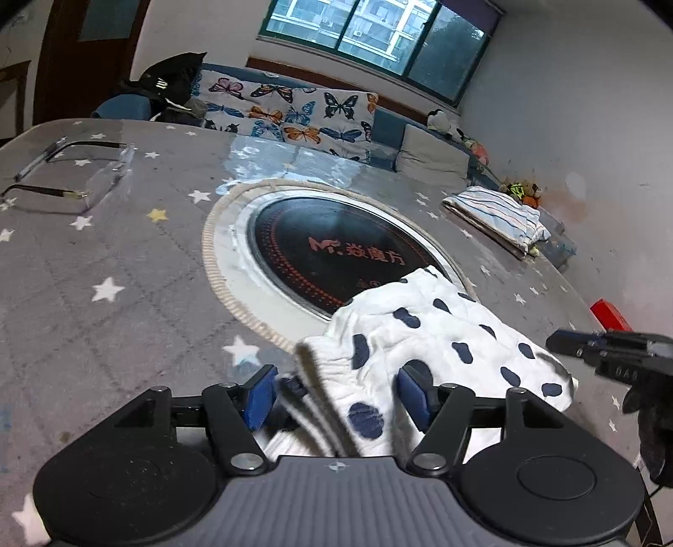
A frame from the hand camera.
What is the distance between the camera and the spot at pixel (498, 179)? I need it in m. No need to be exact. 2.20 m
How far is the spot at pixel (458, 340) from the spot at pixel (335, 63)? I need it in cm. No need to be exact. 269 cm
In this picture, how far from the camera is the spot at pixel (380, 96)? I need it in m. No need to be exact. 2.12 m
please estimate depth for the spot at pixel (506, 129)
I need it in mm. 2141 mm
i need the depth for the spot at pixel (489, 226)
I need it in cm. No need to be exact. 56 cm
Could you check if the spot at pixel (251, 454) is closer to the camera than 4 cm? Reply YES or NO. NO
